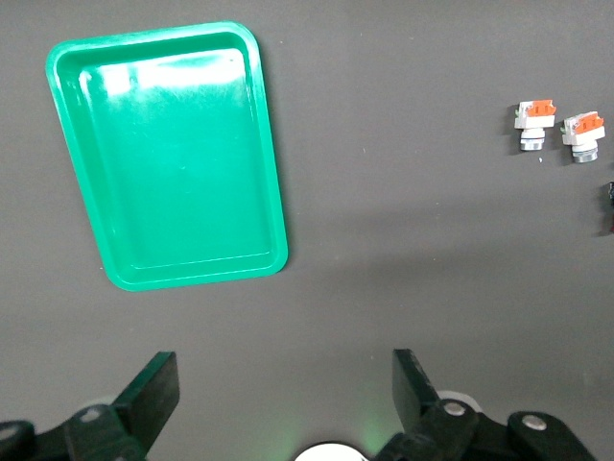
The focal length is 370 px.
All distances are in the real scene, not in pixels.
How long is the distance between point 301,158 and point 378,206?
0.128 meters

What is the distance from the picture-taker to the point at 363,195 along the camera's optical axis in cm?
53.0

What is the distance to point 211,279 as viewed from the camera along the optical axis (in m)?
0.533

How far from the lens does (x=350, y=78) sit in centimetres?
48.5

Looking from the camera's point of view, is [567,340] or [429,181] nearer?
[429,181]

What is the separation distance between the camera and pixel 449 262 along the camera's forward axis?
56.2 centimetres

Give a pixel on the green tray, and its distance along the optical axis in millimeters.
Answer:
(169, 154), 507 millimeters

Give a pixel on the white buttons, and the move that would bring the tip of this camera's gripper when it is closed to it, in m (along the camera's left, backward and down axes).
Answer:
(534,123), offset (-0.302, -0.313, -0.206)

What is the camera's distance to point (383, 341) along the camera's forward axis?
1.964 ft

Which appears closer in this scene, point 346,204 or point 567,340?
point 346,204

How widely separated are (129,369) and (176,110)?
1.376ft

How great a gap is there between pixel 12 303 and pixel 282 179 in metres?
0.460

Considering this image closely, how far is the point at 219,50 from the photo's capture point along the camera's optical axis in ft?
1.545

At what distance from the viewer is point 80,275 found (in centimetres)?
55.7

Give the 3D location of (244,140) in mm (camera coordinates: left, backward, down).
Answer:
(89, -505, -127)

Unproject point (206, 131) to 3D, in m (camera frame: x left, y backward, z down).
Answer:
(0.139, -0.500, -0.139)

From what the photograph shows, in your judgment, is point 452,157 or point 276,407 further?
point 276,407

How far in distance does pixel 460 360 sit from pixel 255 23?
589 millimetres

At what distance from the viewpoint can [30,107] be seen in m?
0.487
